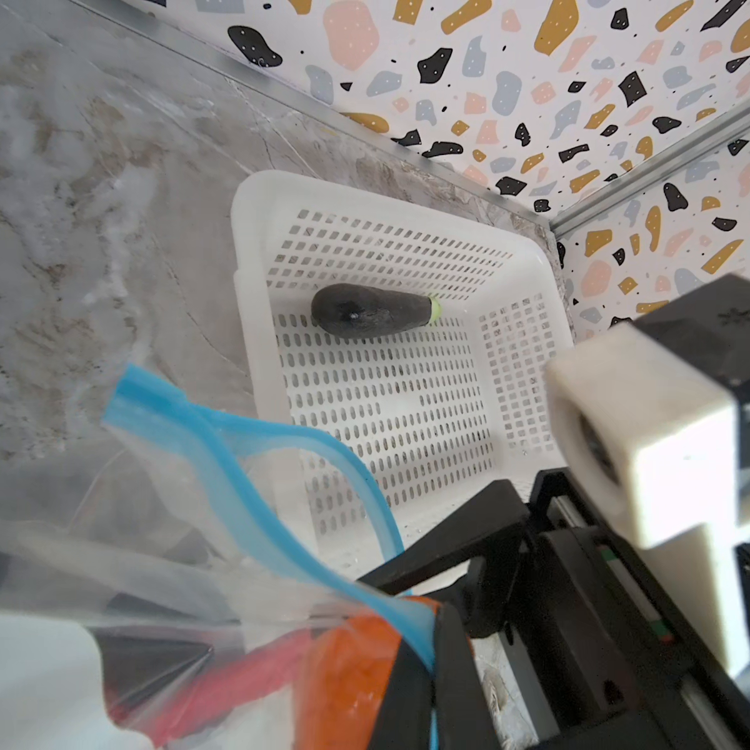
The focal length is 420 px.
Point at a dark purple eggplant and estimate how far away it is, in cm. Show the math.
Location: (355, 310)
Edge pixels: (372, 336), (378, 289)
Size in the image = sqrt((378 - 372)^2 + (336 - 289)^2) = 47 px
Physical size: about 3.9 cm
Distance = focal length * physical size / size in the image = 420 * 3.9 / 47 = 34.9 cm
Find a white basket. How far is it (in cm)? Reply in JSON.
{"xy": [430, 397], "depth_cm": 44.9}
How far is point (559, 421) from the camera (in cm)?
9.3
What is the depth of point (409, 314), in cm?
39.9
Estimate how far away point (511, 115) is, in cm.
52.7
